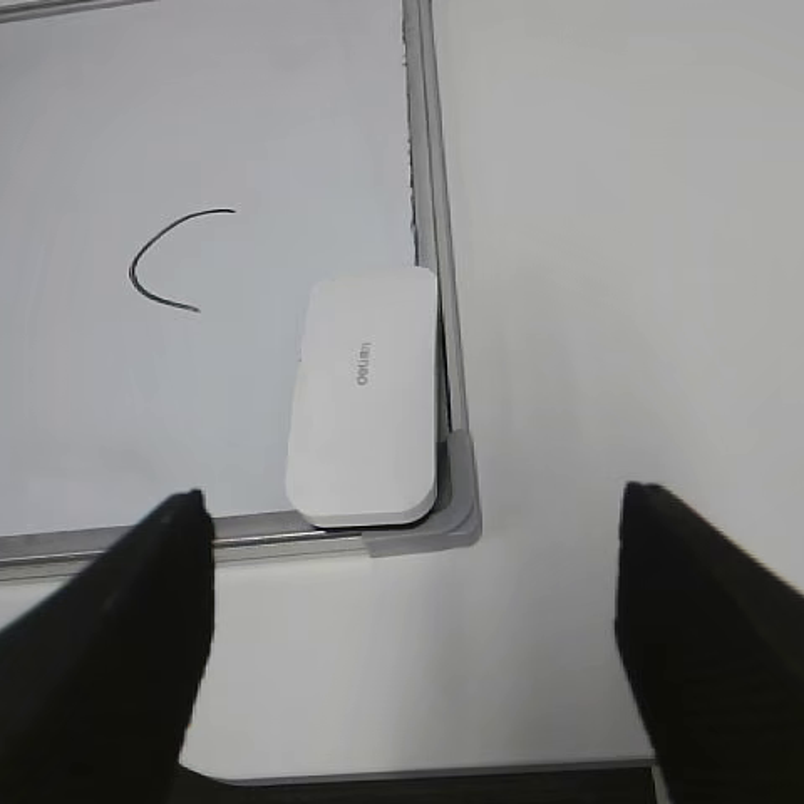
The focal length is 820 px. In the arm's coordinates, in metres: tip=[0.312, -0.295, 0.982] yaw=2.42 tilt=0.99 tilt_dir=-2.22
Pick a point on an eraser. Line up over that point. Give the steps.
Eraser: at (365, 397)
Where the gripper would land: (461, 740)
Gap right in the picture ≈ -0.032 m
Gap up in the picture ≈ 0.125 m
Picture right, in the arm's axes = (cos(yaw), sin(yaw)) = (cos(2.42), sin(2.42)) = (-0.751, 0.661)
Picture up, in the arm's axes = (-sin(yaw), cos(yaw)) = (-0.661, -0.751)
Move = gap right · picture right + gap up · picture up = -0.032 · (-0.751, 0.661) + 0.125 · (-0.661, -0.751) = (-0.059, -0.115) m
Goal = tip + move = (0.312, -0.295) + (-0.059, -0.115) = (0.253, -0.410) m
Distance to move = √((-0.059)² + (-0.115)²) = 0.129 m
Lined up to begin with (within 0.02 m)? 0.129 ≥ 0.02, so no
